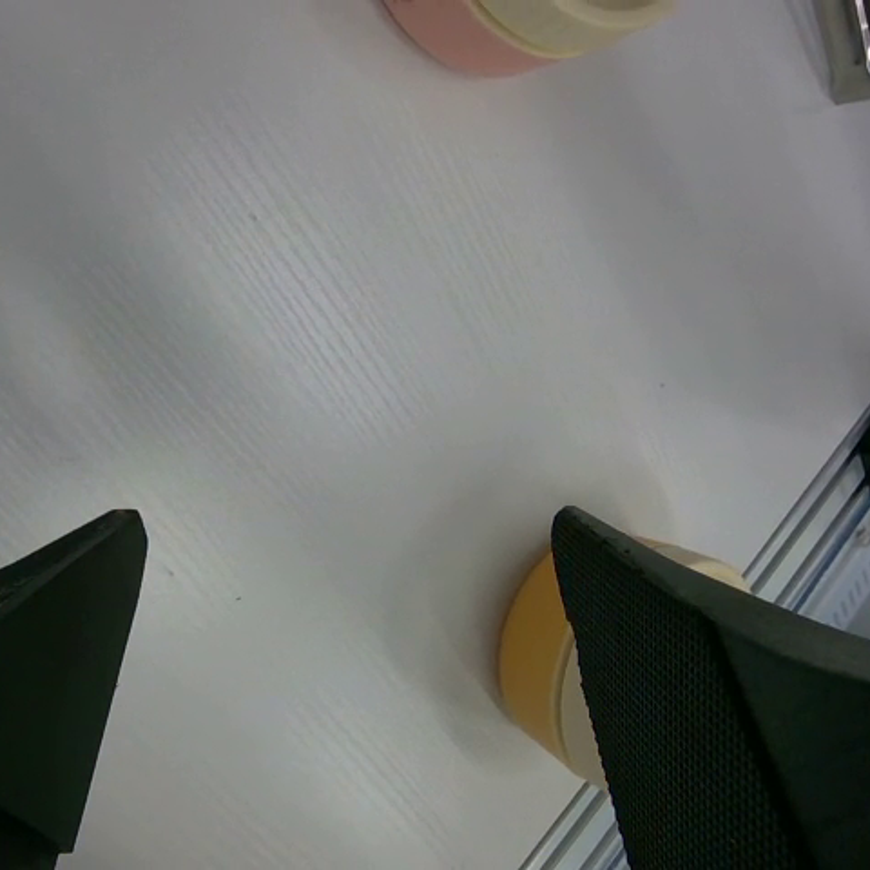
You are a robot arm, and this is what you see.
Q: To center the gripper on the pink bowl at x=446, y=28, go left or right?
A: To line up with the pink bowl, the gripper must shift right.
Q: Along the direction of approach, how far does the pink bowl lie ahead of the tips?
A: In the gripper's forward direction, the gap from the tips to the pink bowl measures 19.0cm.
